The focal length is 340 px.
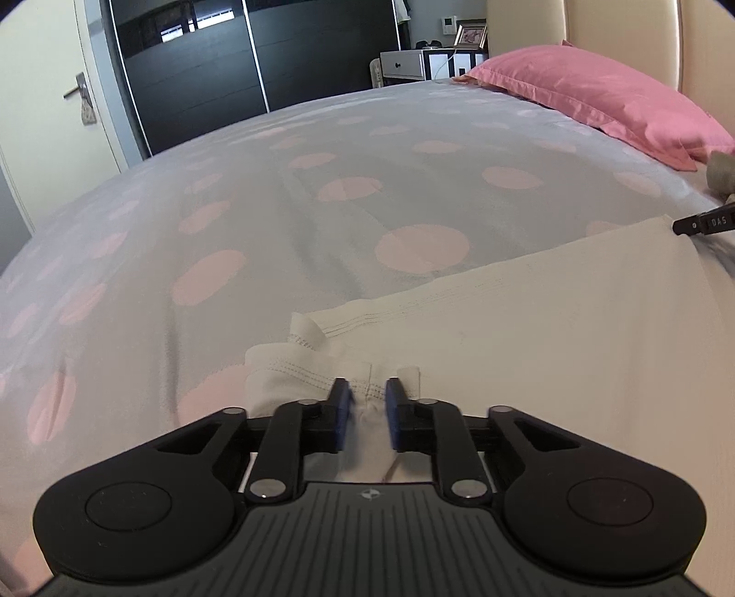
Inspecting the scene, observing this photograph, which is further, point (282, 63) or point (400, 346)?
point (282, 63)

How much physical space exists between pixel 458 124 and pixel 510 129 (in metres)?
0.09

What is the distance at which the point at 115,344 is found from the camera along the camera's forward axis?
210 millimetres

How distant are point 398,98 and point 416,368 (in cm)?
85.5

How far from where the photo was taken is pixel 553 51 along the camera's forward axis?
2.130 feet

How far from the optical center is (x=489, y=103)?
2.227 ft

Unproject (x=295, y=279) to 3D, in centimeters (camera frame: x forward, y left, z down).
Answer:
(23.7, 5.3, -2.0)

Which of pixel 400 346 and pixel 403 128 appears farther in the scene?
pixel 403 128

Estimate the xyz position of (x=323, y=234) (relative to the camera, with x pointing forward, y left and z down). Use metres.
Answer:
(0.279, 0.039, -0.060)

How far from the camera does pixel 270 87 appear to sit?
63.88 inches

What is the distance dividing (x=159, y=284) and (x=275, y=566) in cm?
28.8

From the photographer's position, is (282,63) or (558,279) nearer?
(558,279)

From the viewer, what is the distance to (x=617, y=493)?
1.92 inches

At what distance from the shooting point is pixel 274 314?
0.21 meters

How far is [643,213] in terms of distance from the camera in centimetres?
25.8

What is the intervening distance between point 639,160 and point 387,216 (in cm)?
44.6

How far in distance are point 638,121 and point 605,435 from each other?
2.125 feet

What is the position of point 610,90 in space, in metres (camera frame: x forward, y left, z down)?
(0.482, -0.506, -0.460)

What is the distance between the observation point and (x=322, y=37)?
153.2 centimetres

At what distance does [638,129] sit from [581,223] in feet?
1.47

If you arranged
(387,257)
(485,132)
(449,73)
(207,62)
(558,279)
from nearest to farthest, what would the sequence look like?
(558,279)
(387,257)
(485,132)
(449,73)
(207,62)

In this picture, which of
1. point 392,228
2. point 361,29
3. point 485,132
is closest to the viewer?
point 392,228

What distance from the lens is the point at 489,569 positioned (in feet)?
0.13
